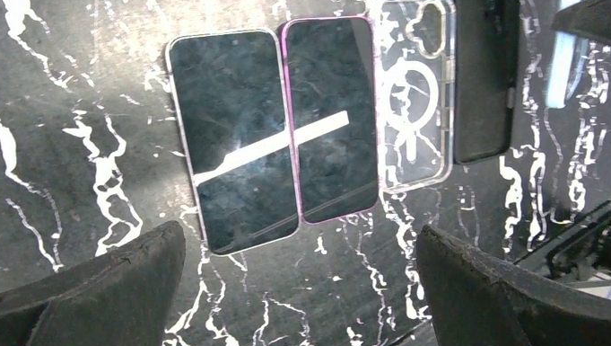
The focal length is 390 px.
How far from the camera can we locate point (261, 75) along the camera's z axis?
0.255 m

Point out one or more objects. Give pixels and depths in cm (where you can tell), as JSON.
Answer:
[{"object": "clear case", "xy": [413, 97]}, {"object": "black case", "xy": [484, 70], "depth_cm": 34.5}]

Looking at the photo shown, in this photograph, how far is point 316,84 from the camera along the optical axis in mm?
272

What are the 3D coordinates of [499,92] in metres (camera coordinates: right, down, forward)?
(0.179, -0.074, 0.357)

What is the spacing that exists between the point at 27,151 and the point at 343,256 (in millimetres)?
230

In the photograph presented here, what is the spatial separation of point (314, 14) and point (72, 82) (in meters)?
0.159

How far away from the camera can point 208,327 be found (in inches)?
11.10

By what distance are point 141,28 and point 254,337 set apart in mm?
232

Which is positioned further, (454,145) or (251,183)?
(454,145)

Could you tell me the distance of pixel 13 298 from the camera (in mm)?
74

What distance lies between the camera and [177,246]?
140 millimetres

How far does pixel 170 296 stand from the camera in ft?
0.437

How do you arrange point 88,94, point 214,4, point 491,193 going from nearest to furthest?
1. point 88,94
2. point 214,4
3. point 491,193

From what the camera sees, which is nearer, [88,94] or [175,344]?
[88,94]

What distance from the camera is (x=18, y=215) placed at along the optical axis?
218 mm

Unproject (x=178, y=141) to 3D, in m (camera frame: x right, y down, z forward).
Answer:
(-0.082, -0.020, 0.249)

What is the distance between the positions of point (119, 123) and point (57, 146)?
36 mm

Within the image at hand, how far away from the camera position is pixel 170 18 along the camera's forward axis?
233mm
